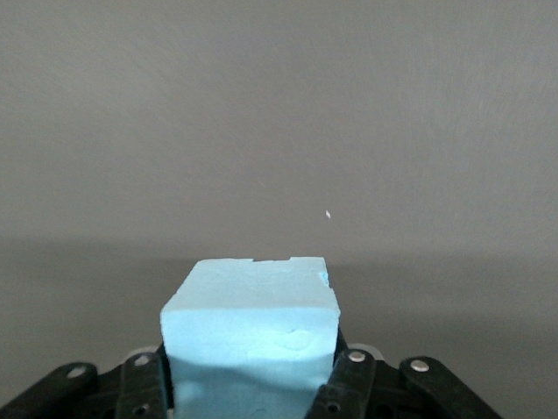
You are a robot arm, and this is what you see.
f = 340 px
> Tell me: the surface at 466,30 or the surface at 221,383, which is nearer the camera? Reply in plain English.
Looking at the surface at 466,30 and the surface at 221,383, the camera sits closer to the surface at 221,383.
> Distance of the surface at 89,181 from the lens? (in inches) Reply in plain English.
The surface at 89,181 appears at a camera distance of 10.3 inches.
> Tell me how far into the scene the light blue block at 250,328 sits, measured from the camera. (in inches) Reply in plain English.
Seen from the camera, the light blue block at 250,328 lies at a depth of 4.5 inches.
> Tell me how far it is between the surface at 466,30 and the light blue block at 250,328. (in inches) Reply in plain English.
Measured point to point, the surface at 466,30 and the light blue block at 250,328 are 10.2 inches apart.
